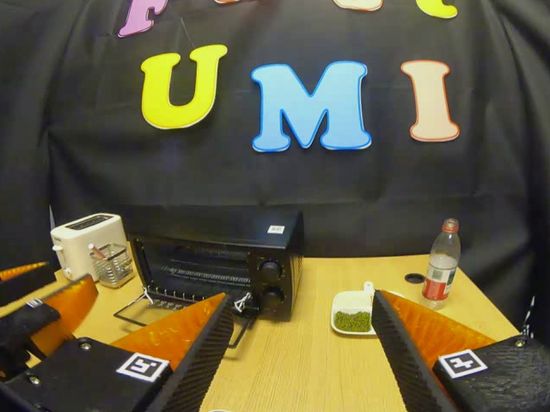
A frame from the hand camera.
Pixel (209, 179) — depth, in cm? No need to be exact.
81 cm
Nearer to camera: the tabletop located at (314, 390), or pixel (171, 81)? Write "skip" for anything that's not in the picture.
the tabletop located at (314, 390)
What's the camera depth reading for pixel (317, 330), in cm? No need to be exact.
45 cm
